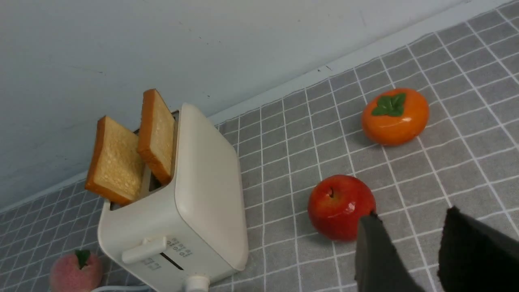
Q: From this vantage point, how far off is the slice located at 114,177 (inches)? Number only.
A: 17
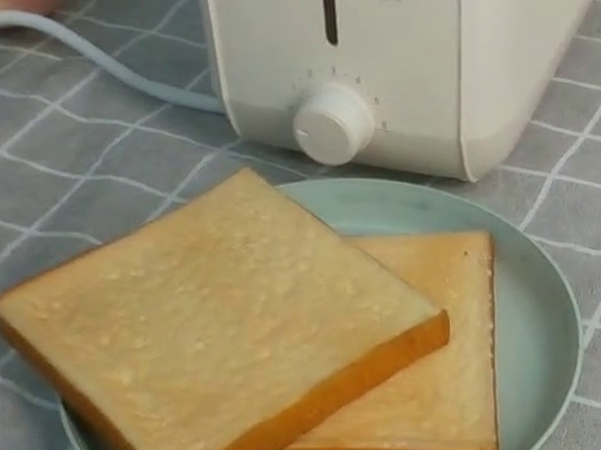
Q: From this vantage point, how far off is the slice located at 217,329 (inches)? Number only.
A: 16
